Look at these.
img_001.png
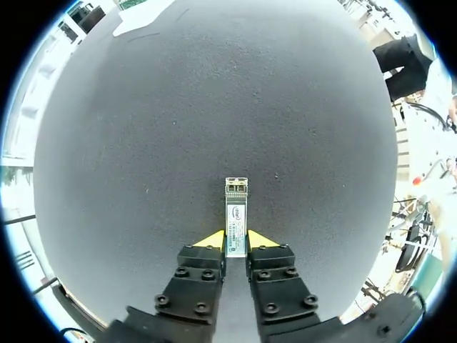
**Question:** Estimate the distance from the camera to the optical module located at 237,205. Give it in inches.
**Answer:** I'd say 3.8 inches.

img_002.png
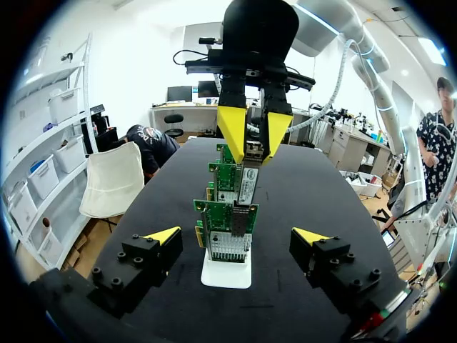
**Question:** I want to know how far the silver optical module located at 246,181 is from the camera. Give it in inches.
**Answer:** That's 4.8 inches.

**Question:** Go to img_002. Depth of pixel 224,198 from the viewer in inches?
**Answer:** Maybe 9.2 inches.

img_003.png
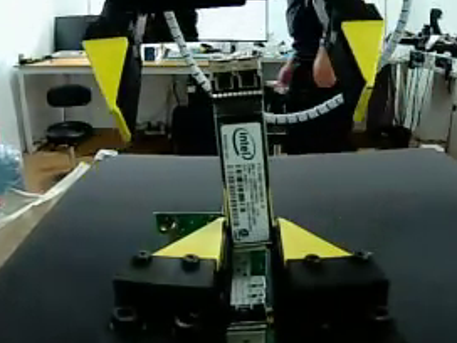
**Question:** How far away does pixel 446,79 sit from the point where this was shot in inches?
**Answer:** Roughly 70.7 inches.

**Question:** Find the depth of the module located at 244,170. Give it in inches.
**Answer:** Looks like 4.3 inches.

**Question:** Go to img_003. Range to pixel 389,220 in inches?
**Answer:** It's 17.4 inches away.

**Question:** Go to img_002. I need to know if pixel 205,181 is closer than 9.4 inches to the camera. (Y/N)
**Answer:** N

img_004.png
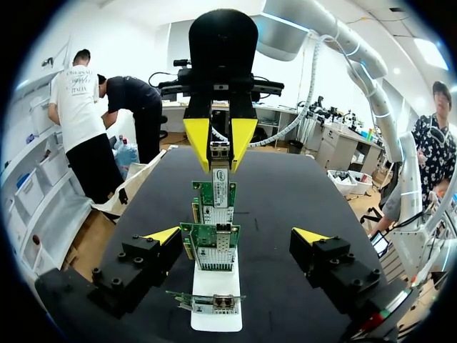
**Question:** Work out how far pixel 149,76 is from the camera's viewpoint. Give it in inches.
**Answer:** About 84.8 inches from the camera.

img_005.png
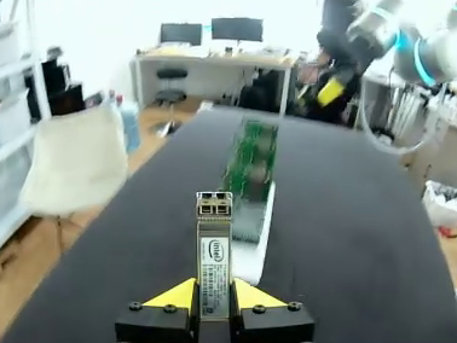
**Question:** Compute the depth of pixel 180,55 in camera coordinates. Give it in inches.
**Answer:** 98.8 inches from the camera.

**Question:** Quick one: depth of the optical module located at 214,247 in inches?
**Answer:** Looks like 4.2 inches.

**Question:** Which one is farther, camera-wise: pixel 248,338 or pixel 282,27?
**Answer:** Pixel 282,27.

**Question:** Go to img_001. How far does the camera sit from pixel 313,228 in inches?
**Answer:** Pixel 313,228 sits about 4.2 inches away.

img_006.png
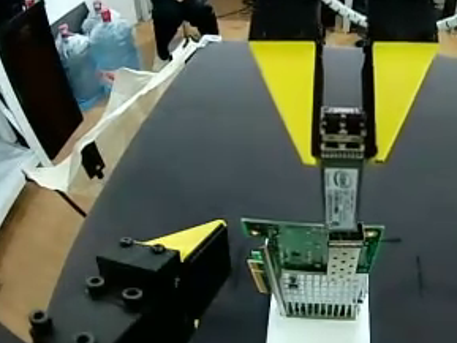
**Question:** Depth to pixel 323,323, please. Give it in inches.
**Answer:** 9.6 inches, roughly.

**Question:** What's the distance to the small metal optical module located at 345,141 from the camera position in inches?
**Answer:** About 4.5 inches from the camera.

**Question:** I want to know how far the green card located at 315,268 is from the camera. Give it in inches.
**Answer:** Around 6.8 inches.

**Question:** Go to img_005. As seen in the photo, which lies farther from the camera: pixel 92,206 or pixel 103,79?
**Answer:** I think pixel 103,79.

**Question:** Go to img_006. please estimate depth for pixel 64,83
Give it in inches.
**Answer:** It's 63.5 inches away.

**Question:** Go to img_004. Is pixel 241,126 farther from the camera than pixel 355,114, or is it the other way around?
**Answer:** Pixel 355,114, by depth.

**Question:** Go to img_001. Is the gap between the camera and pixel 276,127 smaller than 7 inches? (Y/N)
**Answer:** Y

